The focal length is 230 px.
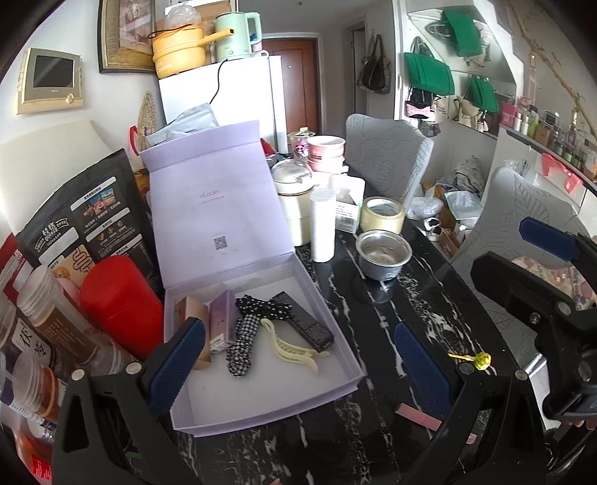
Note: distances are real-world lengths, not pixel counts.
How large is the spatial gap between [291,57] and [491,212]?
3756mm

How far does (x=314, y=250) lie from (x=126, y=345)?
349 millimetres

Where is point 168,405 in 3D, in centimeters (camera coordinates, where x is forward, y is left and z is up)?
(6.3, 5.0, -5.9)

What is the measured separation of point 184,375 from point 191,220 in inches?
12.22

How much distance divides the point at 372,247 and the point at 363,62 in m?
2.28

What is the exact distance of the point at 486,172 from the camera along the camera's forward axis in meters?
1.37

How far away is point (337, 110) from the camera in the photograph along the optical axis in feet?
9.25

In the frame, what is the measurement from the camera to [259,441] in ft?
0.66

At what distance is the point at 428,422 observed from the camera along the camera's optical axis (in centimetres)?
18.8

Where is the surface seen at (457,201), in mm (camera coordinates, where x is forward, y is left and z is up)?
(1436, -1245, 401)

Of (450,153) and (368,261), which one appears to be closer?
(368,261)

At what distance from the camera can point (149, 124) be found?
462 mm

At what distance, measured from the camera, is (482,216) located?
43.8 centimetres

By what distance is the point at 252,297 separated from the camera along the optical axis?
0.37m

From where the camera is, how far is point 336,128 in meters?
3.01

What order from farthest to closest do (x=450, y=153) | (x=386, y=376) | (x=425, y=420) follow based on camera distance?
(x=450, y=153)
(x=386, y=376)
(x=425, y=420)

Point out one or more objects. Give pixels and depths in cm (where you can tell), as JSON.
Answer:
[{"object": "lilac box lid", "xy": [212, 197], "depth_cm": 35.7}, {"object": "black pouch", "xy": [86, 220]}, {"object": "bottle label", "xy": [26, 341]}]

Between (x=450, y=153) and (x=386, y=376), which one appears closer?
(x=386, y=376)
